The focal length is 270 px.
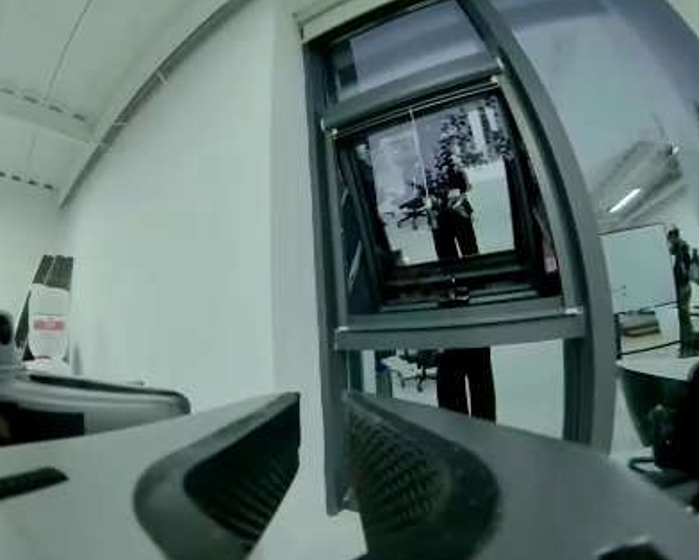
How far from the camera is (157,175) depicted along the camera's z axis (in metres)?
1.060

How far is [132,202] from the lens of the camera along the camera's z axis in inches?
46.32

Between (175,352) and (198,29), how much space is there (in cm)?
180.5

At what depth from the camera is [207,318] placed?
2.563 feet

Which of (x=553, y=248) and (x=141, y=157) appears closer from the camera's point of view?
(x=553, y=248)

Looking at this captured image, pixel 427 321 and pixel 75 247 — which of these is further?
pixel 75 247

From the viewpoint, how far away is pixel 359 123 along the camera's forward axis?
93.8 cm

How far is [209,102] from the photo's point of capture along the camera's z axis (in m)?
0.935

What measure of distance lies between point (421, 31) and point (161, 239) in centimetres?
154.3

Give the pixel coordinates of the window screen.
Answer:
(448,198)

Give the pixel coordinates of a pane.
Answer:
(411, 43)

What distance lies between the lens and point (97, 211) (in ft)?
5.032

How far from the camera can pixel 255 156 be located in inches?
29.87

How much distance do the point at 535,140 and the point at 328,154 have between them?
27.85 inches

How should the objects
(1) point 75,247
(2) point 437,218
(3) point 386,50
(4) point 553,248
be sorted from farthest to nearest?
(1) point 75,247
(3) point 386,50
(2) point 437,218
(4) point 553,248

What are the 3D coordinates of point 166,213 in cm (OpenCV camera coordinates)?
(-77.6, -28.2, 97.2)

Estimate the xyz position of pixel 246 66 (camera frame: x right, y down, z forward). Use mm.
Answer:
(-393, -860, 849)

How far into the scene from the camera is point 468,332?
2.442 feet

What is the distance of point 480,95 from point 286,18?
3.125 ft
